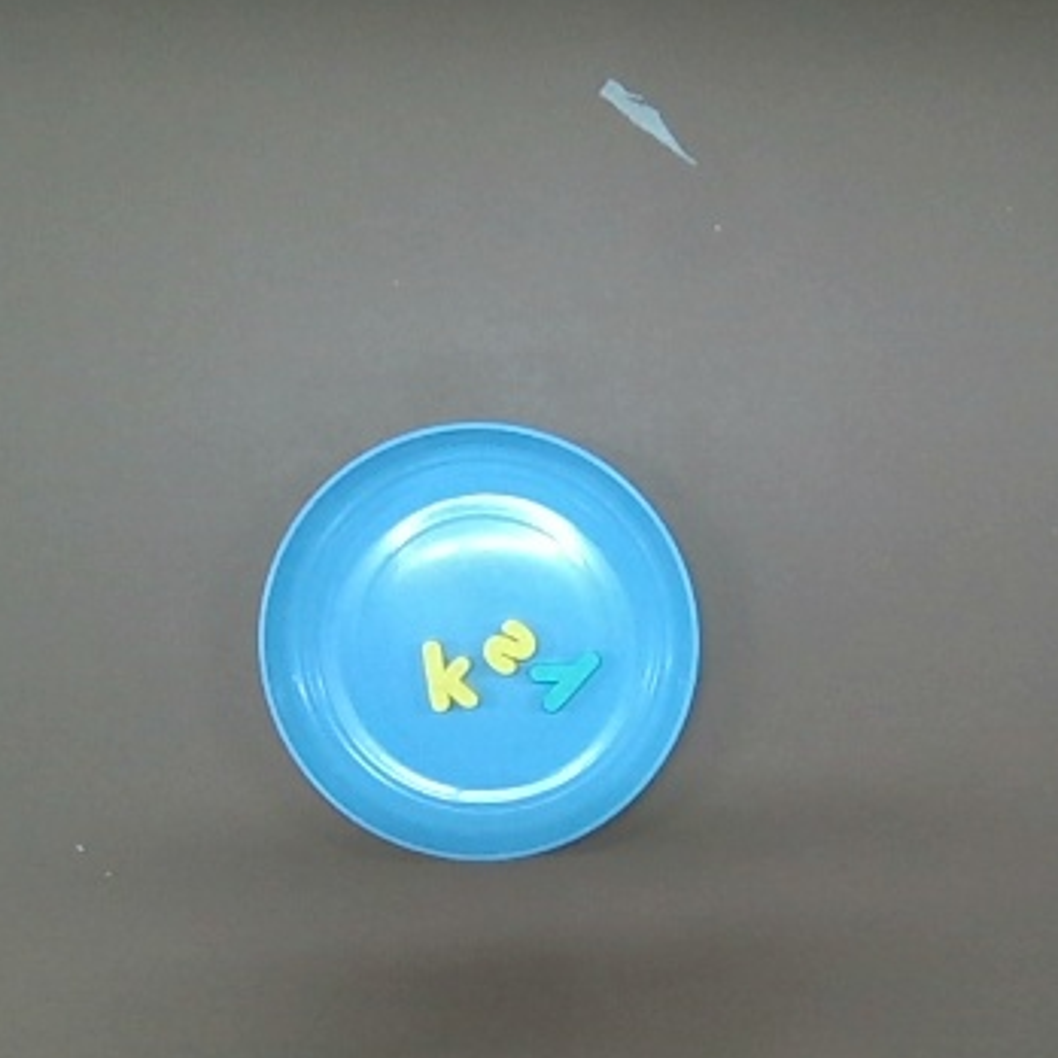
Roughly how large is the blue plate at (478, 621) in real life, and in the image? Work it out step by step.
Actual size ≈ 19.5 cm
Edges: (262, 641), (697, 641)
Apparent size = 697 − 262 = 435 px
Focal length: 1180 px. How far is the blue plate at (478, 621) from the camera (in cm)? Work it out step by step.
Distance = focal length × actual size / apparent size = 1180 × 19.5 / 435 = 52.9 cm
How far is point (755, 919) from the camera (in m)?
0.573
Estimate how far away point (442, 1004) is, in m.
0.569
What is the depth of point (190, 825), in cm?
55.5
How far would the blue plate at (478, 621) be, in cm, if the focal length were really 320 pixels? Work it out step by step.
Distance = focal length × actual size / apparent size = 320 × 19.5 / 435 = 14.3 cm
